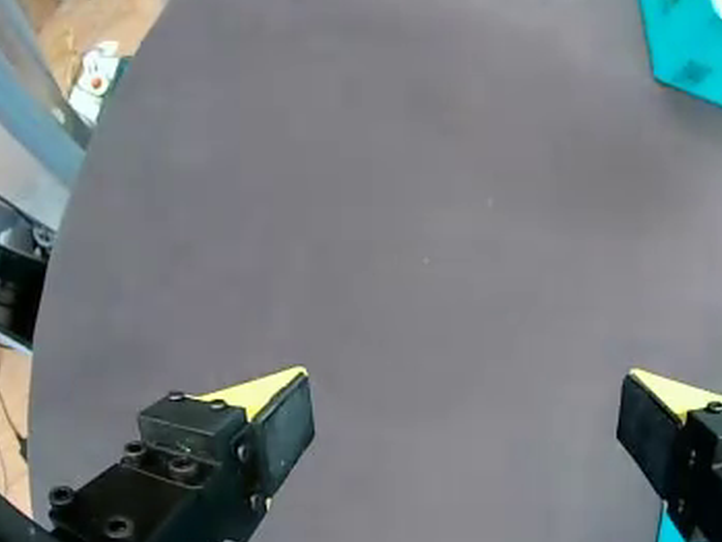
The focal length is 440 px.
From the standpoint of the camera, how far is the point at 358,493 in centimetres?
33.3

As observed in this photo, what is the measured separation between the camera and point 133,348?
359 mm

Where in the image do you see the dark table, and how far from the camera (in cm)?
(398, 125), 40.4 cm

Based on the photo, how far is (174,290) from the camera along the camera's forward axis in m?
0.371

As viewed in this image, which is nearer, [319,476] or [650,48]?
[319,476]

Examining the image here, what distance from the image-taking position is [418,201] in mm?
387

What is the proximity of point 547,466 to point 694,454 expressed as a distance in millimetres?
319

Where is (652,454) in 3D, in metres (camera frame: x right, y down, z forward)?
(0.065, 0.047, 0.080)

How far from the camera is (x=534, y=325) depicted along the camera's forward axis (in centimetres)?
36.1

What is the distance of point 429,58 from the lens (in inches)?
16.64

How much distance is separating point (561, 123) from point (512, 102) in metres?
0.059

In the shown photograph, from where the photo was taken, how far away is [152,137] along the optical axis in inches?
15.91

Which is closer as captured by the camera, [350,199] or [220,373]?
[220,373]

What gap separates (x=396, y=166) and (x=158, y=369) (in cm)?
28.8

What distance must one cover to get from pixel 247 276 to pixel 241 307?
0.089ft

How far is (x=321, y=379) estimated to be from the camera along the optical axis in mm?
355

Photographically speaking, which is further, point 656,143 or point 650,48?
point 650,48

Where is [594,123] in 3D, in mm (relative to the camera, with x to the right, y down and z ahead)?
(252, -161, 407)
